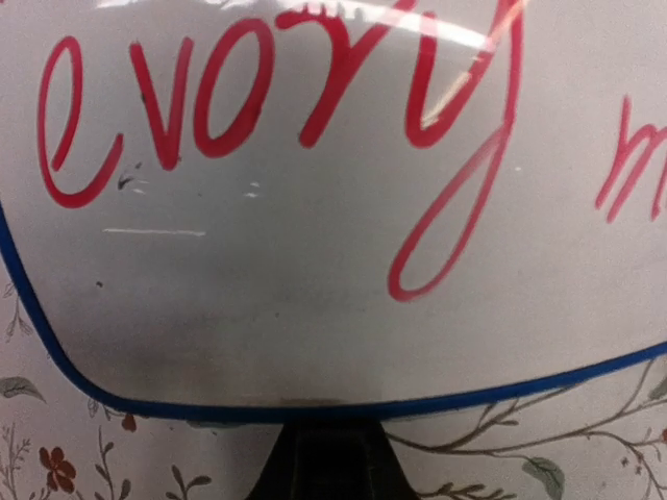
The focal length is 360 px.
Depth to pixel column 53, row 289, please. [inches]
3.5 in
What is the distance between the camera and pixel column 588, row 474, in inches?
3.3 in
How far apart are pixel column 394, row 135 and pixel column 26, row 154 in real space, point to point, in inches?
4.1 in
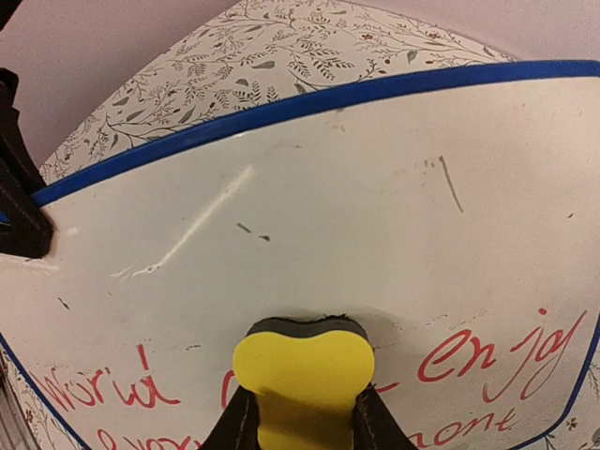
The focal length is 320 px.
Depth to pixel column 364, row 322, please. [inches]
3.7 in
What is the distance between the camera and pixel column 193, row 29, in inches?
20.1 in
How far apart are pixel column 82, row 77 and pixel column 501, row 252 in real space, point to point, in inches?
22.8 in
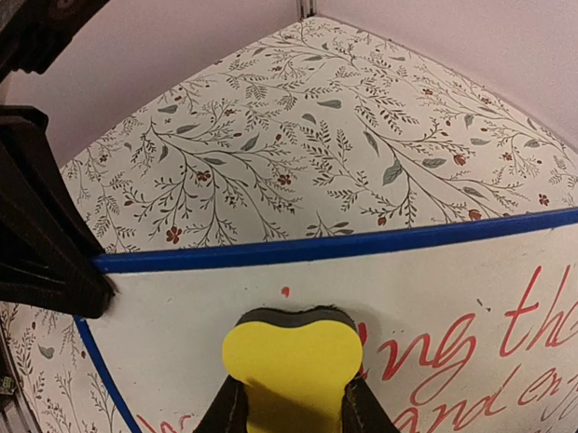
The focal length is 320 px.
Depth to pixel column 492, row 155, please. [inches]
12.8 in
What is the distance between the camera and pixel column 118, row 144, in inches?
15.2 in
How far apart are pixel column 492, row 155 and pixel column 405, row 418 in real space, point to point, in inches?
13.0 in
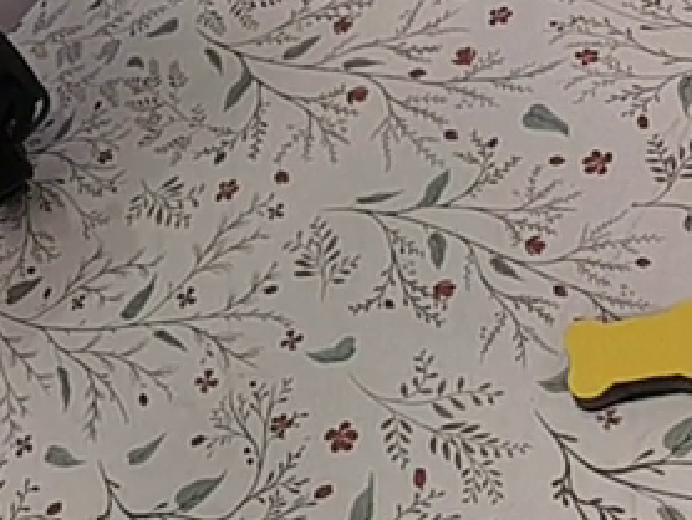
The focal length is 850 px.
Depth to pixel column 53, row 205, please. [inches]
24.0 in
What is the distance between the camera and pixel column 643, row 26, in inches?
19.1 in
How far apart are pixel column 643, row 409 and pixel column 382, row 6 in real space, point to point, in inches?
13.7 in
